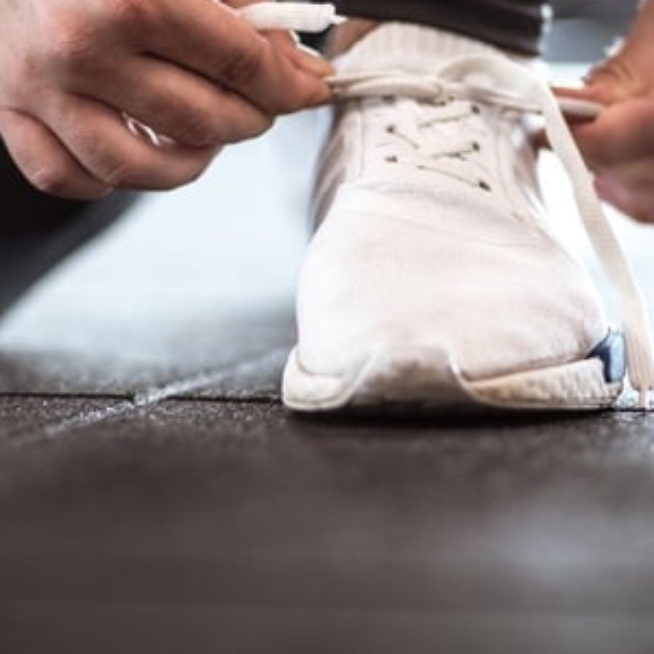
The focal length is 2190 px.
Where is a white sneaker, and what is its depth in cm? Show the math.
Location: (450, 247)
Edge pixels: (389, 25), (498, 408)
Apparent span = sqrt((498 - 389)^2 + (408 - 25)^2) = 398 px
True span ≈ 13.4 cm
Depth = focal length * true span / apparent span = 2190 * 13.4 / 398 = 73.7 cm
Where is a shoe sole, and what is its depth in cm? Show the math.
Location: (445, 384)
Edge pixels: (284, 384), (620, 389)
Apparent span = sqrt((620 - 284)^2 + (389 - 384)^2) = 336 px
True span ≈ 10.6 cm
Depth = focal length * true span / apparent span = 2190 * 10.6 / 336 = 69.1 cm
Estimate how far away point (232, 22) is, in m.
0.72
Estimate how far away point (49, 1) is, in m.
0.72
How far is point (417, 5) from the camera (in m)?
0.81
